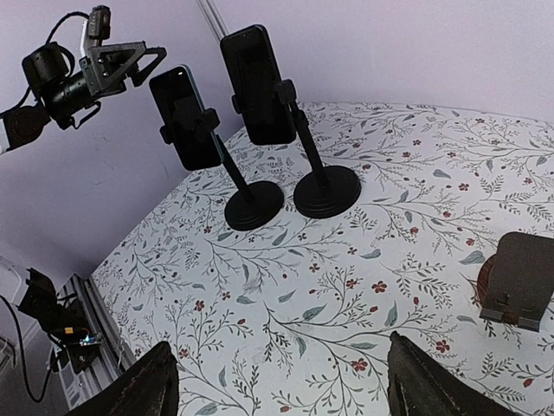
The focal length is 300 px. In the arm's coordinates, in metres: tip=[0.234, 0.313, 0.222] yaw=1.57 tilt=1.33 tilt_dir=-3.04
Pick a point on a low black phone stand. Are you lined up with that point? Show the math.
Low black phone stand: pixel (256, 203)
Where the gripper would land if it went straight down: below the image
Offset right in the image ≈ -0.118 m
Offset up in the image ≈ 0.356 m
Image right, in the arm's axes = (cos(yaw), sin(yaw)) = (cos(1.57), sin(1.57)) = (0.001, 1.000)
Image up, in the arm's axes = (-sin(yaw), cos(yaw)) = (-1.000, 0.001)
Move = offset right × image right + offset up × image up = -0.118 × (0.001, 1.000) + 0.356 × (-1.000, 0.001) = (-0.356, -0.118) m
New position = tip + move = (0.234, 0.313) + (-0.356, -0.118) = (-0.122, 0.195) m
Length of the move = √((-0.356)² + (-0.118)²) = 0.375 m
Lined up (within 0.02 m)? 0.375 ≥ 0.02, so no
